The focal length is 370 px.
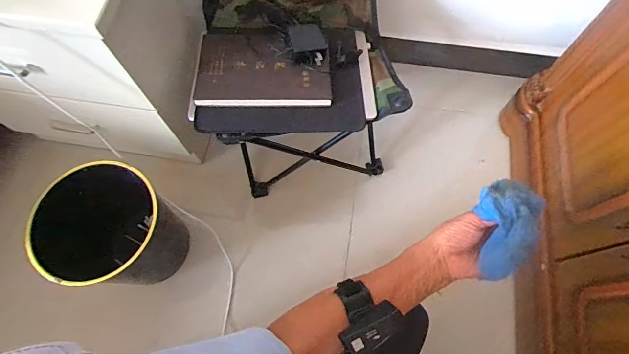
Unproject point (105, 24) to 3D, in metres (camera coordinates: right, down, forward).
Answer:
(-0.286, -0.209, 0.510)

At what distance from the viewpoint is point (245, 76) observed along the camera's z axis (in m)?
0.66

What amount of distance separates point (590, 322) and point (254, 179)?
0.71 m

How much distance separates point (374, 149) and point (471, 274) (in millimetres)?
488

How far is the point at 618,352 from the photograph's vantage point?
532 millimetres

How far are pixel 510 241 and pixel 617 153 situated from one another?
0.30 m

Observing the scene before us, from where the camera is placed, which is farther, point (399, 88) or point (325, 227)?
point (325, 227)

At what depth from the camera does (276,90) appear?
0.65m

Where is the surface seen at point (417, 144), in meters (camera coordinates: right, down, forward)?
(0.266, -0.084, 0.961)

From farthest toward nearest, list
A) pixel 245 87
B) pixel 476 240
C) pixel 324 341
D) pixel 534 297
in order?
pixel 534 297 → pixel 245 87 → pixel 476 240 → pixel 324 341

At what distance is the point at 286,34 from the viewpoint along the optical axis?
0.66 meters

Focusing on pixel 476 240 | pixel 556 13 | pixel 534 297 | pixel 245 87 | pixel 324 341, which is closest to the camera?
pixel 324 341

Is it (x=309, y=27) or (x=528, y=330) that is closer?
(x=309, y=27)

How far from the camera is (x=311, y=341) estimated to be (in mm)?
420

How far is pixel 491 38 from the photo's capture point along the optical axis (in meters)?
0.91

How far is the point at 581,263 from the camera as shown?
0.63 m

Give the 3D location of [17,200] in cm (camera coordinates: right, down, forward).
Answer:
(-66.1, 5.2, 82.9)

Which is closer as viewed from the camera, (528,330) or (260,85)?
(260,85)

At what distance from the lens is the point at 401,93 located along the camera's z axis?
0.65 meters

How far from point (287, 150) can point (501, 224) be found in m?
0.42

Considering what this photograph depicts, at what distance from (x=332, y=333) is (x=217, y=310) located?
0.66 m

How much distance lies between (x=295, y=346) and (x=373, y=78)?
0.48 m

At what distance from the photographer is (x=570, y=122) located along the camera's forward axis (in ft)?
2.36
